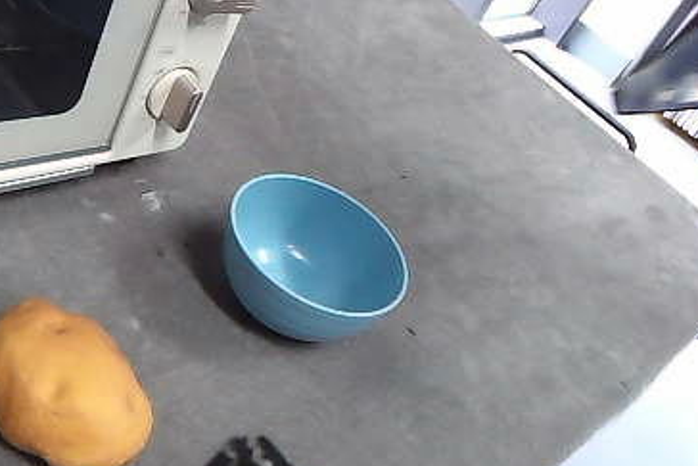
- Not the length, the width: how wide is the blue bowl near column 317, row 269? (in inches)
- 4.7 in.
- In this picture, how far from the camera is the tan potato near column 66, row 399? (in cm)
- 38.6 cm.
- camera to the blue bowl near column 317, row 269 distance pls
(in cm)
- 58.1 cm.
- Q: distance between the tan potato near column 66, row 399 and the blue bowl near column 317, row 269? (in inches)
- 9.5 in.
